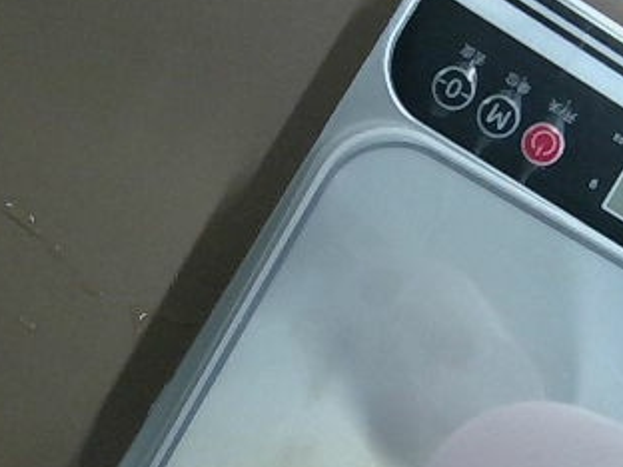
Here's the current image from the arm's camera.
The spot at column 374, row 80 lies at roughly 0.24 meters from the camera.
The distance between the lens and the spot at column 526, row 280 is 0.25 meters.
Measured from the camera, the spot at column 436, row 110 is 0.25 meters away.
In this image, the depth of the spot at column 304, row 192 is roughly 0.24 meters.
